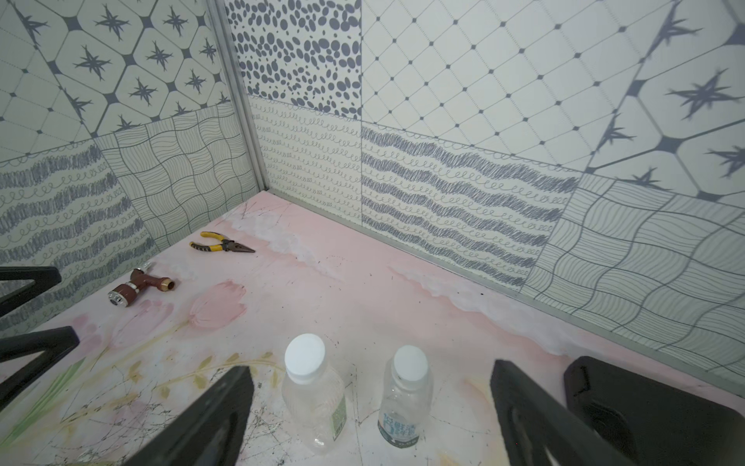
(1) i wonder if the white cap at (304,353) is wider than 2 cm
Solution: Yes
